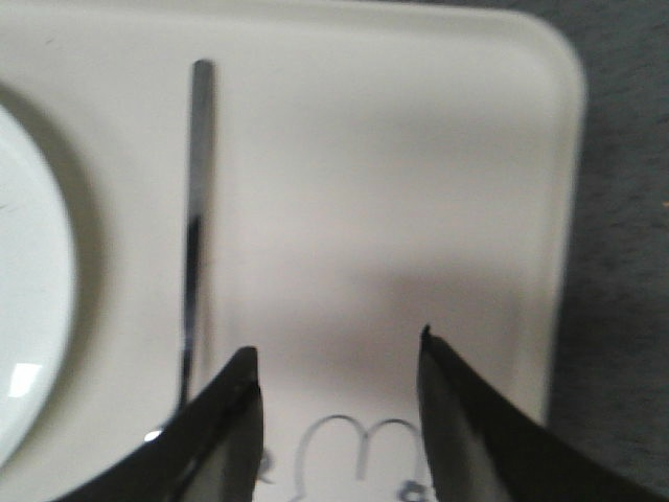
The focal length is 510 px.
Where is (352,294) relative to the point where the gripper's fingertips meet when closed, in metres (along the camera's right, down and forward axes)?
(0.006, -0.010, 0.087)

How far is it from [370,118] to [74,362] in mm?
151

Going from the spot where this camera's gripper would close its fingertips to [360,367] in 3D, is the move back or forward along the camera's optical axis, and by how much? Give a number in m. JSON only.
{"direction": "forward", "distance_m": 0.084}

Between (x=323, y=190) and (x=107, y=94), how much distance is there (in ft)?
0.318

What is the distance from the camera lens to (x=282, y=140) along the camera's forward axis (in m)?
0.209

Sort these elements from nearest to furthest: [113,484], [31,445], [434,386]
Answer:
[113,484] < [434,386] < [31,445]

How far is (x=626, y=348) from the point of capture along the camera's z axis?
20.0 centimetres

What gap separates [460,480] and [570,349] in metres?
0.137

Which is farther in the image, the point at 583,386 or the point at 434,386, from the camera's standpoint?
the point at 583,386

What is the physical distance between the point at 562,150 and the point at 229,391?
0.538 feet

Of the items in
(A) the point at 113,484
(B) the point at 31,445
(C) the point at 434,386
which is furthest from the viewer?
(B) the point at 31,445

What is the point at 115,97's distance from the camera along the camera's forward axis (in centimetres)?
21.2

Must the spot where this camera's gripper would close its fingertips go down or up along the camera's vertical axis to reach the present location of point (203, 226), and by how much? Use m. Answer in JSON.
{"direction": "up", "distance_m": 0.037}

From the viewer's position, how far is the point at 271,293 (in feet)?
0.668

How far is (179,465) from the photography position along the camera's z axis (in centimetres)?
7.0

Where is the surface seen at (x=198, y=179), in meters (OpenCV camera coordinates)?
(-0.054, -0.024, 0.208)

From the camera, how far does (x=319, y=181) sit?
0.680 feet

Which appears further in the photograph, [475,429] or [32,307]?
[32,307]

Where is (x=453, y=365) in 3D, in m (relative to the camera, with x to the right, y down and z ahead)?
(0.023, 0.024, 0.099)

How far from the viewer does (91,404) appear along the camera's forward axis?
0.200 m

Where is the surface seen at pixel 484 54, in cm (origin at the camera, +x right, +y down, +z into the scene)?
(6.1, -7.3, 20.7)

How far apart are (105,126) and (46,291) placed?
0.069 metres

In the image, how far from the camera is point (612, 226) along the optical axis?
0.671ft

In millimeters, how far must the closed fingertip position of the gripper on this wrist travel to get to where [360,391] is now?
88

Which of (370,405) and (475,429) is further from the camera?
(370,405)

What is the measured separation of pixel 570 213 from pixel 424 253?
2.35 inches

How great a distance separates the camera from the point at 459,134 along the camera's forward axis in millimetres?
207
